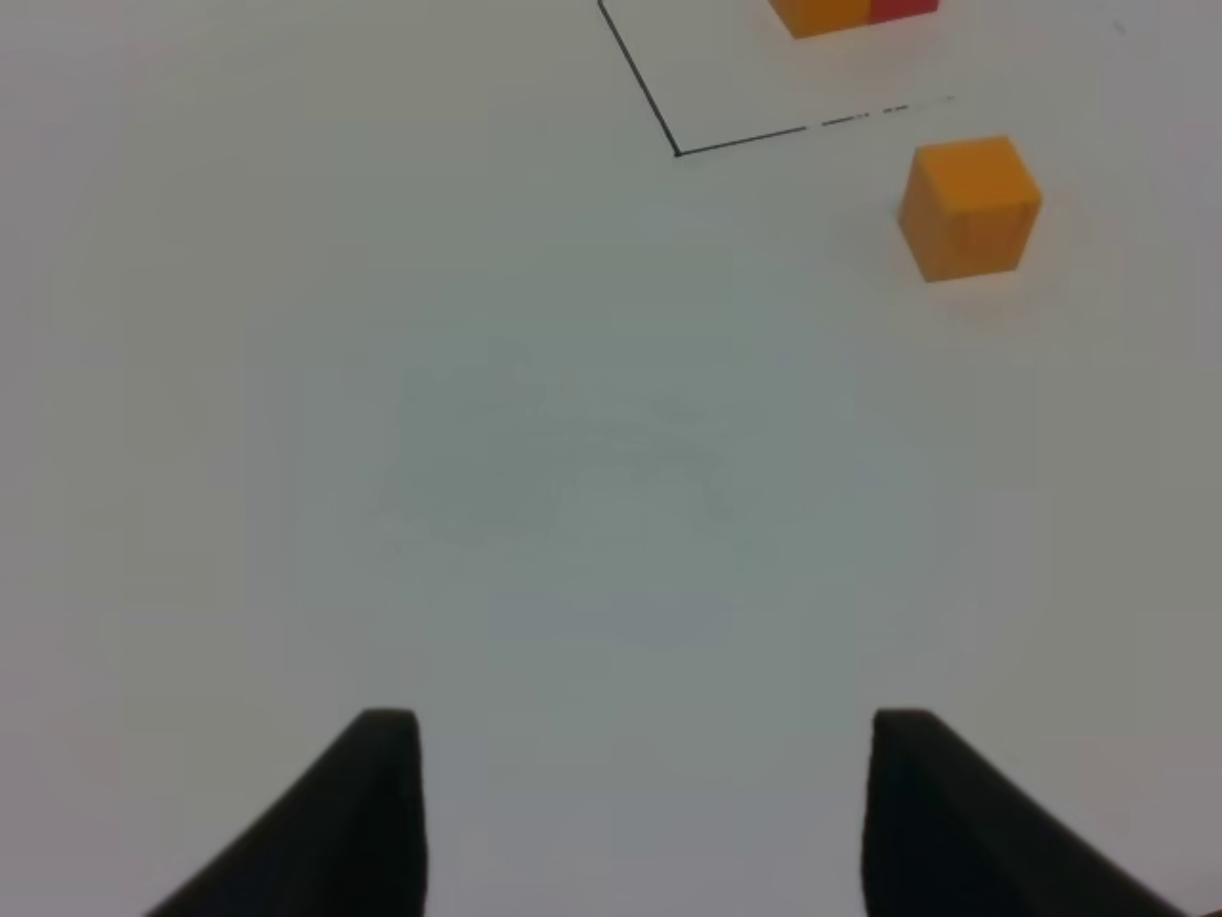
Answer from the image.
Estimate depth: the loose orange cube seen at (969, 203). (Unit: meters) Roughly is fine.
Approx. 0.44 meters.
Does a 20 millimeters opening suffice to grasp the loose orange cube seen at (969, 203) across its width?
No.
